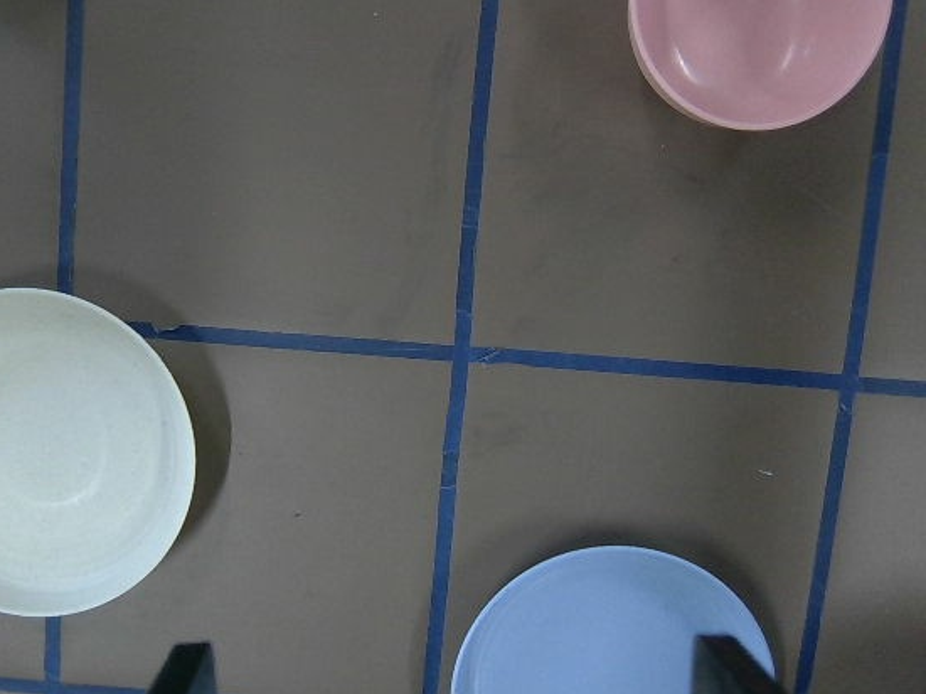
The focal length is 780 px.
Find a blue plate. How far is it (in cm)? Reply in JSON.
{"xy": [617, 664], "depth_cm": 49.9}
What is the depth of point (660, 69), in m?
0.44
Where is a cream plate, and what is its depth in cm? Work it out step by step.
Pixel: (32, 450)
Opposite edges: (30, 288), (30, 615)
Size in pixels = 615 - 288 = 327 px
Real size: about 20.3 cm
Depth = focal length * real size / size in pixels = 780 * 20.3 / 327 = 48.4 cm
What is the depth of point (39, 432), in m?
0.49
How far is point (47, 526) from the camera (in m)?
0.50
